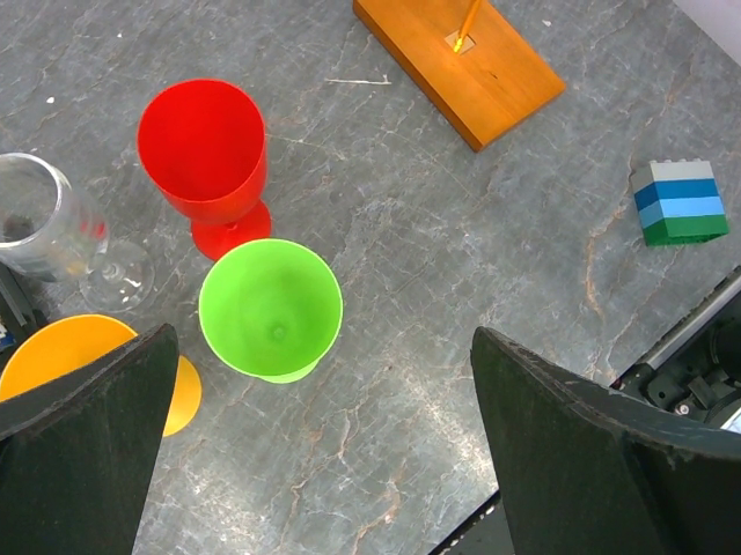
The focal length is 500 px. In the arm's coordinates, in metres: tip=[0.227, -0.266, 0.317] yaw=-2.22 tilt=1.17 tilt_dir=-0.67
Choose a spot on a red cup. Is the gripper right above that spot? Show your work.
Red cup: at (200, 127)
Going straight down, the gripper lands at: (310, 397)
Offset right in the image ≈ -0.082 m
Offset up in the image ≈ 0.180 m
Image right, in the arm's axes = (cos(yaw), sin(yaw)) = (cos(-2.22), sin(-2.22)) = (-0.605, -0.797)
Image up, in the arm's axes = (-sin(yaw), cos(yaw)) = (0.797, -0.605)
Move = offset right · image right + offset up · image up = -0.082 · (-0.605, -0.797) + 0.180 · (0.797, -0.605) = (0.193, -0.044) m
Target = tip + move = (0.227, -0.266) + (0.193, -0.044) = (0.420, -0.310) m
Distance to move = √(0.193² + (-0.044)²) = 0.198 m
Lined up (within 0.02 m)? 0.198 ≥ 0.02, so no
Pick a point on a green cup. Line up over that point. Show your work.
Green cup: at (269, 295)
Going straight down, the gripper lands at: (310, 397)
Offset right in the image ≈ -0.032 m
Offset up in the image ≈ 0.069 m
Image right, in the arm's axes = (cos(yaw), sin(yaw)) = (cos(-2.22), sin(-2.22)) = (-0.605, -0.797)
Image up, in the arm's axes = (-sin(yaw), cos(yaw)) = (0.797, -0.605)
Move = offset right · image right + offset up · image up = -0.032 · (-0.605, -0.797) + 0.069 · (0.797, -0.605) = (0.074, -0.016) m
Target = tip + move = (0.227, -0.266) + (0.074, -0.016) = (0.301, -0.282) m
Distance to move = √(0.074² + (-0.016)²) = 0.076 m
Lined up already (within 0.02 m)? 0.076 ≥ 0.02, so no
